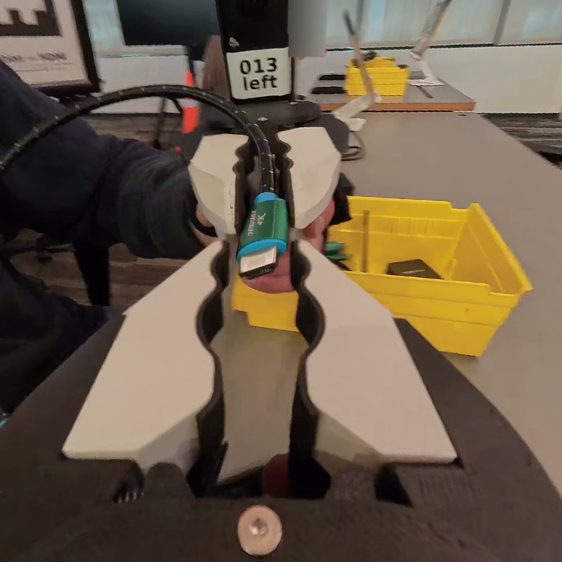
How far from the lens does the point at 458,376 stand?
0.265 ft

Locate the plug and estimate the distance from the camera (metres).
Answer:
[265,231], 0.128 metres

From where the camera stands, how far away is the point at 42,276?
1.789 m

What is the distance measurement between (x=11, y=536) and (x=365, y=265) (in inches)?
18.90

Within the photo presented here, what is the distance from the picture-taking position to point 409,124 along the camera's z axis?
1.471m

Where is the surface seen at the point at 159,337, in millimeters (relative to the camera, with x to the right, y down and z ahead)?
(-30, 13, 85)

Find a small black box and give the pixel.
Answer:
(411, 269)

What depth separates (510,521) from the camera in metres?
0.057

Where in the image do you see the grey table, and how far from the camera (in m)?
(528, 386), 0.391 m

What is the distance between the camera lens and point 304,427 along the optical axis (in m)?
0.074

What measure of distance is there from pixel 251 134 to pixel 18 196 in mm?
320

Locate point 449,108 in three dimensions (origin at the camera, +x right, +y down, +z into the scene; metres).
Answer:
(0.736, -0.765, 1.668)

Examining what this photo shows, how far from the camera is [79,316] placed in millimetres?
436

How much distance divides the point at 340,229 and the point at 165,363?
51.0 cm

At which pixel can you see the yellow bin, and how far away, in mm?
(434, 320), 396 mm

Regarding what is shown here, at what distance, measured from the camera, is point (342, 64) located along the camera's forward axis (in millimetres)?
4458

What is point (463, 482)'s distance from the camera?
0.061 m
